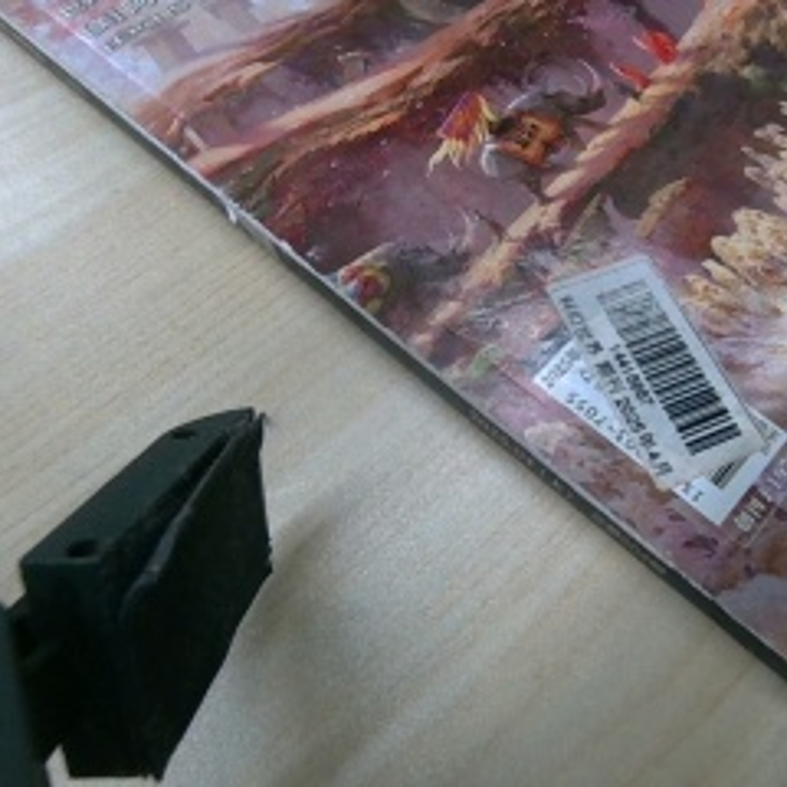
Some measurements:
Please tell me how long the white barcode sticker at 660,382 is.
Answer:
39 mm.
